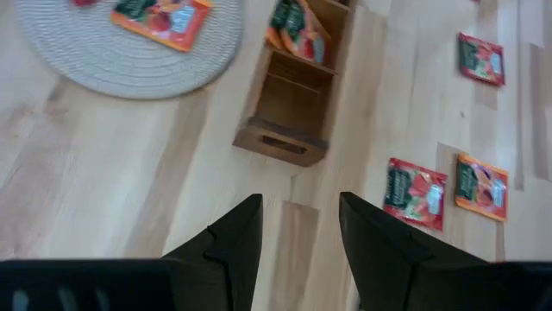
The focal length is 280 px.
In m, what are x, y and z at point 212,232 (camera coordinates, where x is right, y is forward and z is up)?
(-0.017, 0.072, -0.019)

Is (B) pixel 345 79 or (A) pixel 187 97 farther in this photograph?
(B) pixel 345 79

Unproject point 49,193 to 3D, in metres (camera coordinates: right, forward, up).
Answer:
(-0.184, 0.223, -0.029)

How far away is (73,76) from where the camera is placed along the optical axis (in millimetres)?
241

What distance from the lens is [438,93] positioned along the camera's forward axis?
0.351 meters

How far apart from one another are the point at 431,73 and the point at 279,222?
0.274 meters

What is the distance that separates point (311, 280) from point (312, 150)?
0.123 meters

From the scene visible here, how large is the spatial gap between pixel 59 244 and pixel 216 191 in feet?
0.418

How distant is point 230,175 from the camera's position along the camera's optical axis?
0.862ft

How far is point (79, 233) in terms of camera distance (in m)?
0.222

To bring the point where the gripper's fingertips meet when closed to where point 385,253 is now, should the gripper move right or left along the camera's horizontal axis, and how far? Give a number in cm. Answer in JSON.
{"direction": "right", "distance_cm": 1.7}

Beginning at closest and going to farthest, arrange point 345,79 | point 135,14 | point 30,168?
point 30,168, point 135,14, point 345,79

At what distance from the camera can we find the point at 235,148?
27.0cm

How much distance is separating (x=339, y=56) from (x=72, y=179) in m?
0.259

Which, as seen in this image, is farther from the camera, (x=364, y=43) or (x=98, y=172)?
(x=364, y=43)

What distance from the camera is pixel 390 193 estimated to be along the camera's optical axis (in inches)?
11.74

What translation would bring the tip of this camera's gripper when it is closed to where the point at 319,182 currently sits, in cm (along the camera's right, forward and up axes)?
(3.2, 17.4, -0.5)

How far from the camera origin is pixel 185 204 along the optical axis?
24.7 cm

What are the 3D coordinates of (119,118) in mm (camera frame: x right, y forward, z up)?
(-142, 249, 36)

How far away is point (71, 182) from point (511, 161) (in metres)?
0.490

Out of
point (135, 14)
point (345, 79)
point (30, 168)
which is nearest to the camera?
point (30, 168)

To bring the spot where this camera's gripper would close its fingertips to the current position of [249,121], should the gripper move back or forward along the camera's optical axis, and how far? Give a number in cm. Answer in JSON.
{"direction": "forward", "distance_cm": 10.4}

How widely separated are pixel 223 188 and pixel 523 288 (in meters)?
0.238

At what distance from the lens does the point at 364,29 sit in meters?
0.344

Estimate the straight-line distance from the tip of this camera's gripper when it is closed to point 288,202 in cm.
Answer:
16.3

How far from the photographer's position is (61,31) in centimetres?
24.6

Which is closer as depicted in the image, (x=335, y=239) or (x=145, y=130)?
(x=145, y=130)
